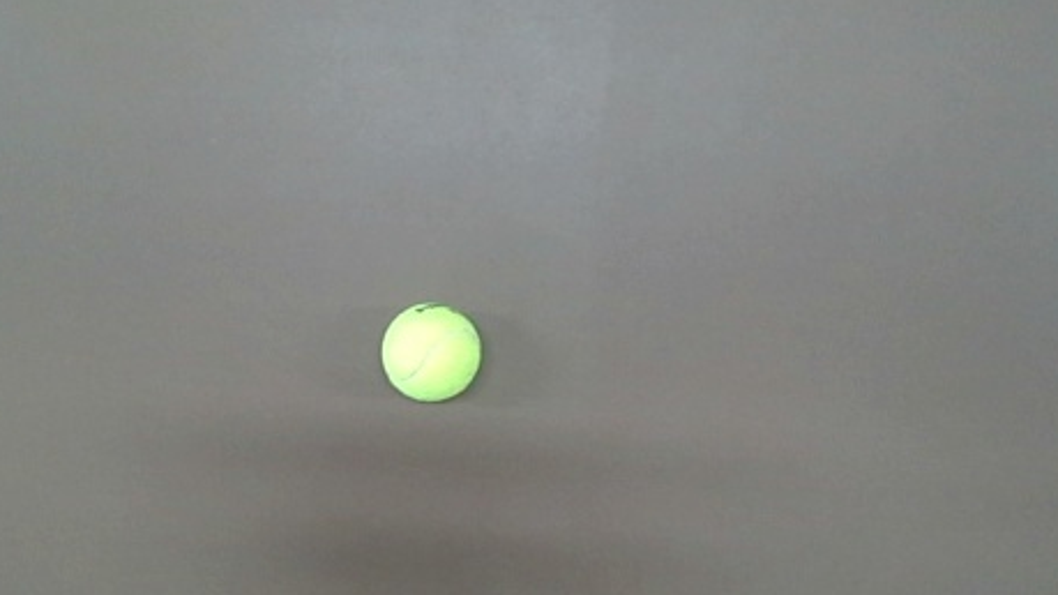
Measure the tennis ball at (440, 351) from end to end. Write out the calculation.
Actual size ~ 6.7 cm
Endpoints: (381, 351), (480, 351)
Apparent size = 480 - 381 = 99 px
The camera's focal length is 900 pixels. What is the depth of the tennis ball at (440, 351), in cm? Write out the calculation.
Distance = focal length * actual size / apparent size = 900 * 6.7 / 99 = 60.9 cm
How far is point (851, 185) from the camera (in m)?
0.608
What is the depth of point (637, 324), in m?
0.626
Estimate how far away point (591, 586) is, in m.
0.652
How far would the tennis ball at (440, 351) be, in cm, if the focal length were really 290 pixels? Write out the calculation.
Distance = focal length * actual size / apparent size = 290 * 6.7 / 99 = 19.6 cm
